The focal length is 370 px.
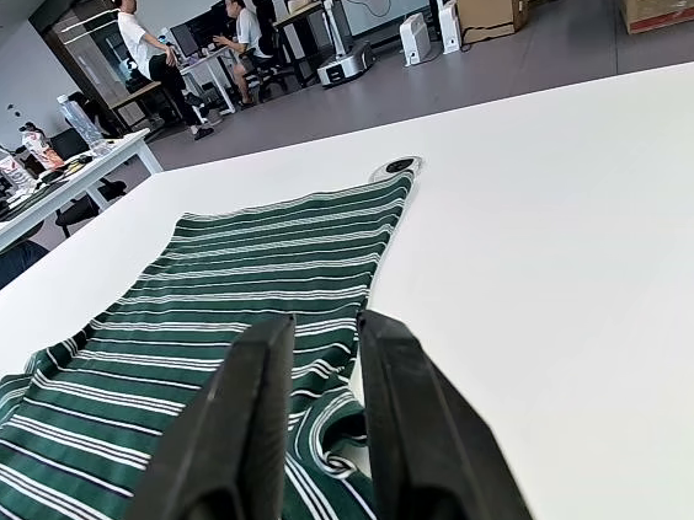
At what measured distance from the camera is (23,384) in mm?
355

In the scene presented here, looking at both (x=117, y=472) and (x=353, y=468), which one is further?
(x=117, y=472)

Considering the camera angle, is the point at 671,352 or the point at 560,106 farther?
the point at 560,106

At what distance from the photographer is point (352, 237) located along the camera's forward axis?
13.97 inches

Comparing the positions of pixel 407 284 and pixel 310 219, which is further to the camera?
pixel 310 219

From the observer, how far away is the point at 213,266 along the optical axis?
41.5cm

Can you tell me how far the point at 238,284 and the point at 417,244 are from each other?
0.178 meters

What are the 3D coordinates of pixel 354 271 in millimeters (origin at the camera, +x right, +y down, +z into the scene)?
(7, 10, 314)

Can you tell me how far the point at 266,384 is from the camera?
67 mm

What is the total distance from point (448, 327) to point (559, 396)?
7.3 cm

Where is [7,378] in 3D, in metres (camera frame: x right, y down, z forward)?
(-0.346, 0.121, 0.368)

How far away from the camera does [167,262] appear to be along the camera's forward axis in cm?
47.4

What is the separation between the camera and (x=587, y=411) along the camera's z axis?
177 mm

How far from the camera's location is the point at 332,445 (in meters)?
0.190

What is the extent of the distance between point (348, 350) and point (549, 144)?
0.285 meters

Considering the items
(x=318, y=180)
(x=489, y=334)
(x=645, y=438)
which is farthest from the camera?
(x=318, y=180)

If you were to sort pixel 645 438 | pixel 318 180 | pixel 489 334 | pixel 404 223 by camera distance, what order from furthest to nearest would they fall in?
pixel 318 180 → pixel 404 223 → pixel 489 334 → pixel 645 438

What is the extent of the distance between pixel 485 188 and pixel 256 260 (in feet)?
0.770

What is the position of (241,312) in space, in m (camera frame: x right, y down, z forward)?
(-0.093, 0.047, 0.326)

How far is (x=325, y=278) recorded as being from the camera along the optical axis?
0.321 meters

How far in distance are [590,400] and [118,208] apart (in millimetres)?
826

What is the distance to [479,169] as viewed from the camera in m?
0.378

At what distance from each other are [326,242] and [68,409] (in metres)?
0.266
